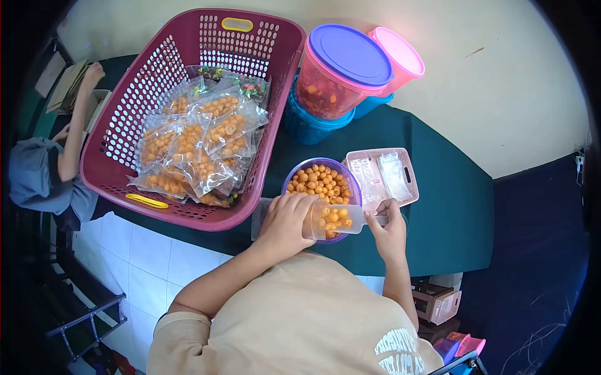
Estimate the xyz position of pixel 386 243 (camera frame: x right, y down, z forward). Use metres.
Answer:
(0.150, 0.097, 0.316)

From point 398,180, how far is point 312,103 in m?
0.517

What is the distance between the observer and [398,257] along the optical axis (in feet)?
1.012

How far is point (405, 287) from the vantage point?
308 millimetres

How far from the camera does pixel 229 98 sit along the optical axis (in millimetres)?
445

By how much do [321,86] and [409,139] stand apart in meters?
0.623

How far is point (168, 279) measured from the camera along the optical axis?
1.084m

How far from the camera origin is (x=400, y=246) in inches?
12.28

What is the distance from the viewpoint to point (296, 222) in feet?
1.086

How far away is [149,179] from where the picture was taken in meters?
0.361

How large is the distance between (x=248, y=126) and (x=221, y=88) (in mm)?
250

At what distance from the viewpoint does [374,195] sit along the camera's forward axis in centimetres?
72.4

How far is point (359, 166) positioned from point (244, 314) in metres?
0.652

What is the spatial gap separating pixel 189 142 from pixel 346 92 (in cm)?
41.0

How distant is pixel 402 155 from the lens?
748mm

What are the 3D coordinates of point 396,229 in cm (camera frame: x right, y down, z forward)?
(16.9, 7.1, 31.7)

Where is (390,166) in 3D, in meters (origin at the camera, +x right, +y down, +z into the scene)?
(0.365, -0.102, 0.747)
